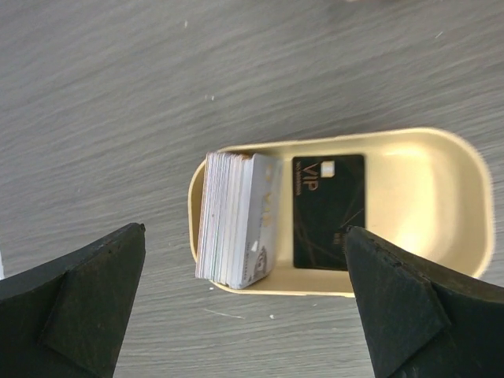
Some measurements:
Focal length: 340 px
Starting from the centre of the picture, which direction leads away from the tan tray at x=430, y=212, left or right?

Left

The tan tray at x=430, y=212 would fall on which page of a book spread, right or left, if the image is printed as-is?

Right

